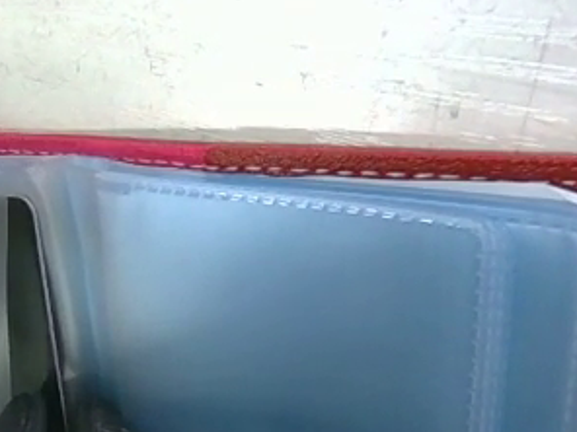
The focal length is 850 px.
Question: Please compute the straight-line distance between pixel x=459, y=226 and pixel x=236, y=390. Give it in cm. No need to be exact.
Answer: About 4 cm.

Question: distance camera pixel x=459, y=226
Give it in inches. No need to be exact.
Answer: About 4 in.

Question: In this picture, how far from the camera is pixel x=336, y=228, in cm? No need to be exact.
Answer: About 11 cm.

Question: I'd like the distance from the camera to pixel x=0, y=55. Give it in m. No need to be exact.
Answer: About 0.13 m.

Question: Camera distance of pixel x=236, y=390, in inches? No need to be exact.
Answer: About 5 in.

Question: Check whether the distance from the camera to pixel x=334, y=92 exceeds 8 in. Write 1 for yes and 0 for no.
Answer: 0

